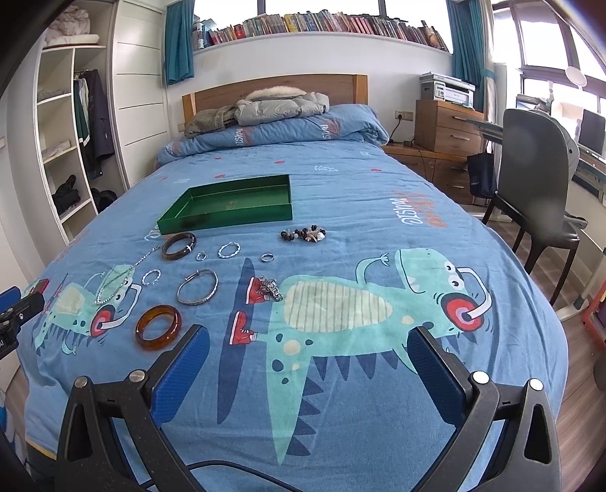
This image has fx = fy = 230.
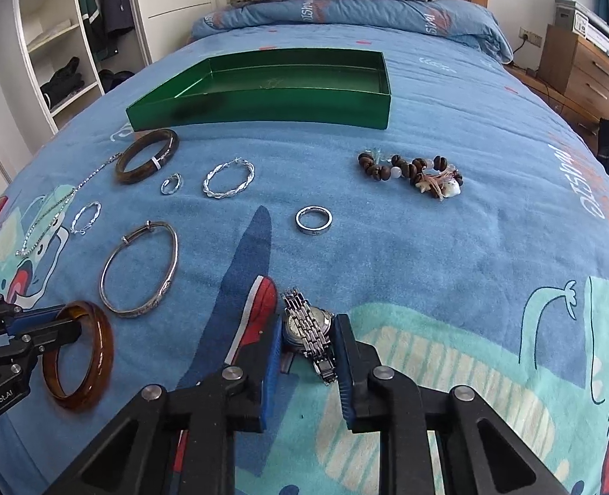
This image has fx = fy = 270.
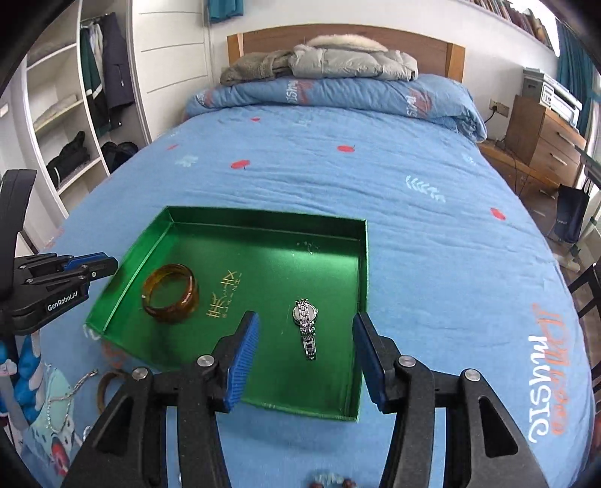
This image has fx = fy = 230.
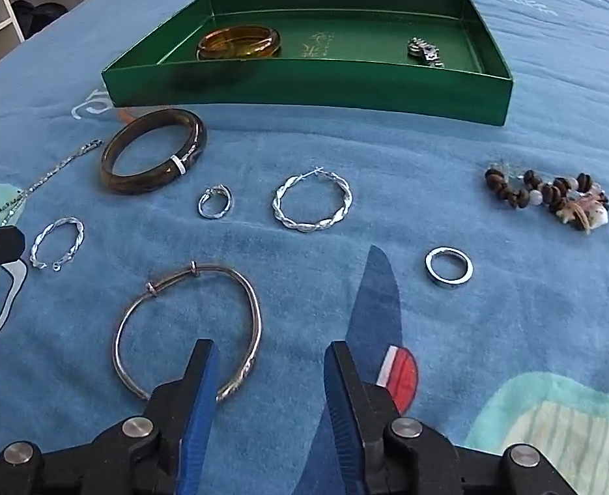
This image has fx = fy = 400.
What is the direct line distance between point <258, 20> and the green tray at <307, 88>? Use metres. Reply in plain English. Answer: Taking depth into account, point <258, 20> and the green tray at <307, 88> are 0.2 m apart.
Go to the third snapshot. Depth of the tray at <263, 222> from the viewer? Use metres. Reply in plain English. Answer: The depth of the tray at <263, 222> is 0.3 m.
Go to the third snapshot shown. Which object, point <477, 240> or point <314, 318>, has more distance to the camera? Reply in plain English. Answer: Out of point <477, 240> and point <314, 318>, the one further from the camera is point <477, 240>.
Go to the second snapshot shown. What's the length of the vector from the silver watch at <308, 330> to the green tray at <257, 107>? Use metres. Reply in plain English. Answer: The straight-line distance between the silver watch at <308, 330> and the green tray at <257, 107> is 0.2 m.
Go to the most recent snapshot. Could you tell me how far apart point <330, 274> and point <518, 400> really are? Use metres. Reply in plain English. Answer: Point <330, 274> and point <518, 400> are 0.1 m apart.
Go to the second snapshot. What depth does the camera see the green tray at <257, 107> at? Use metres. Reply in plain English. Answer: By my estimate, the green tray at <257, 107> is 0.2 m from the camera.
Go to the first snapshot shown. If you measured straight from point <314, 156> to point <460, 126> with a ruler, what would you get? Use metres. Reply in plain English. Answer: The distance separating point <314, 156> and point <460, 126> is roughly 1.3 m.
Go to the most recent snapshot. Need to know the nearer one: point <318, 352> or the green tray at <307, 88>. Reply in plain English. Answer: Comparing point <318, 352> and the green tray at <307, 88>, the smaller distance from the camera belongs to point <318, 352>.
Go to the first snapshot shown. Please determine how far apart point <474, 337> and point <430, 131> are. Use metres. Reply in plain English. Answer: The straight-line distance between point <474, 337> and point <430, 131> is 1.8 m.
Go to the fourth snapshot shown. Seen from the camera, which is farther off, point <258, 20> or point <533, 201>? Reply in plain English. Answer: For point <258, 20> versus point <533, 201>, the deeper object is point <258, 20>.
